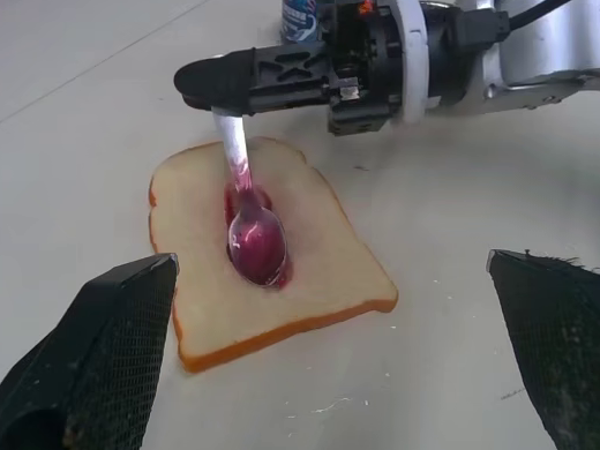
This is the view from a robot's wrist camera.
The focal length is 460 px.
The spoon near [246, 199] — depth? 23.9cm
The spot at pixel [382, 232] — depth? 26.2cm
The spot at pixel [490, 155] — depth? 30.9cm
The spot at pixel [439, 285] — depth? 24.2cm
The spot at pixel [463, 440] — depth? 19.3cm
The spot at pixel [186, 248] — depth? 23.4cm
